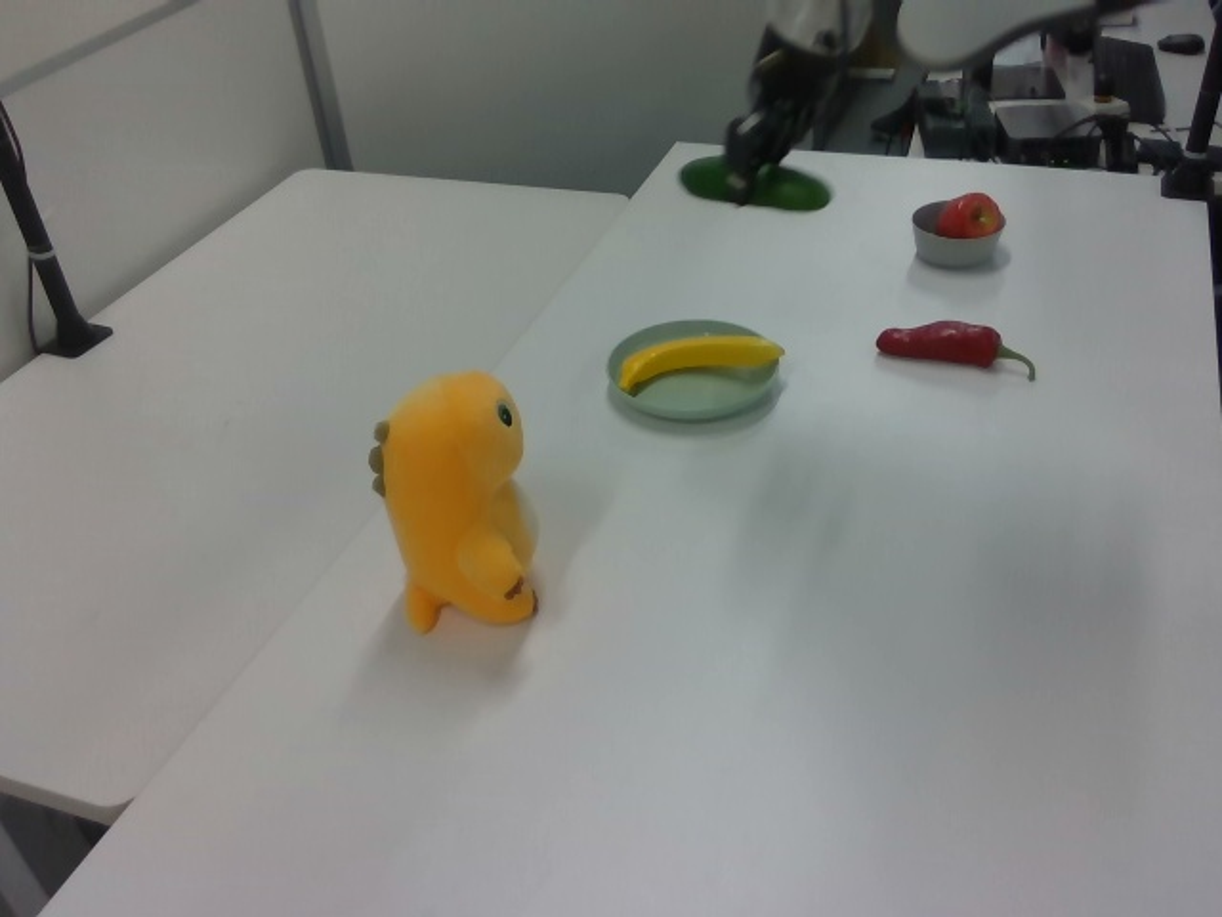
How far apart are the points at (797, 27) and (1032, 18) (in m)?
0.203
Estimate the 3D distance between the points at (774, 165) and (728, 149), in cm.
9.4
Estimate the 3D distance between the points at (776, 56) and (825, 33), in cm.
5.3
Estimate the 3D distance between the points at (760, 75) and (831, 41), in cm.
8.1
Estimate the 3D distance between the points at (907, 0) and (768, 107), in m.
0.206
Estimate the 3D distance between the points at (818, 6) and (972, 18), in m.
0.154
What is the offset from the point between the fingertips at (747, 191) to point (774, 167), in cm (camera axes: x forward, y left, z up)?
-0.7, -2.5, 2.2
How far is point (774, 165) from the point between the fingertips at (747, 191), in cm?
3.6
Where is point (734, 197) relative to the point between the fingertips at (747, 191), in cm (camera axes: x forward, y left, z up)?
-3.1, 1.6, -1.2
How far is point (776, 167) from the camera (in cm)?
112.9
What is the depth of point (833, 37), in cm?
96.0
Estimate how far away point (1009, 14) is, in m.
0.827
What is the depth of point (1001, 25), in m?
0.833
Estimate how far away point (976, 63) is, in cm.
86.6
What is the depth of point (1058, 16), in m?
0.825
